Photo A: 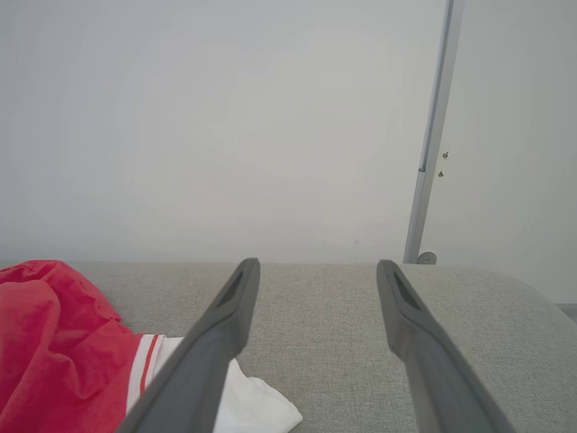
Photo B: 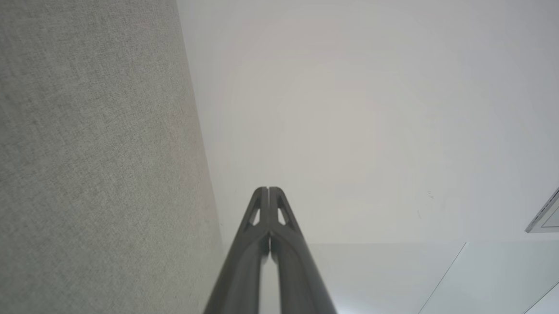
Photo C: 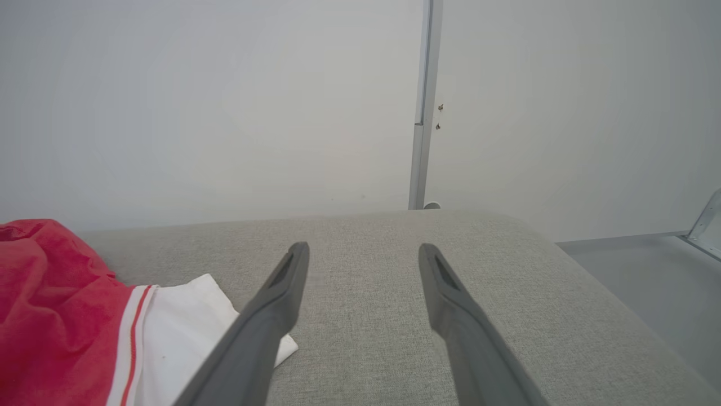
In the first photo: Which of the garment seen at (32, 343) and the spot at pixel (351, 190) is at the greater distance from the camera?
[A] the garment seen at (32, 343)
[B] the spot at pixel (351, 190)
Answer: B
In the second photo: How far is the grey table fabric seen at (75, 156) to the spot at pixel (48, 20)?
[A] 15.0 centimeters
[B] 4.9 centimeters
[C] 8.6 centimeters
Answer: C
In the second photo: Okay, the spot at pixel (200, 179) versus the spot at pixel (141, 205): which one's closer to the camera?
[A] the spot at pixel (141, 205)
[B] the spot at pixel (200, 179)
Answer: A
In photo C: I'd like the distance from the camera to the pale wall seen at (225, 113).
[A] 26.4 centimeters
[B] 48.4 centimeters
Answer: B
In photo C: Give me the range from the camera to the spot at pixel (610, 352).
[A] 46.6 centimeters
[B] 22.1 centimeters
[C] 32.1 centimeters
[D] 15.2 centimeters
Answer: B
